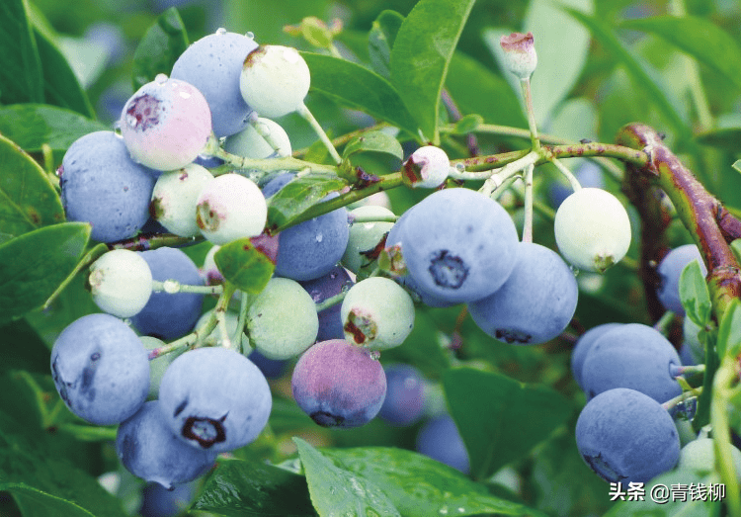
Side to side, the width of the unripe green blueberry at pixel (592, 229) is about 1 cm.
Physically, the berry stem at pixel (528, 205) is about 1 cm in length.
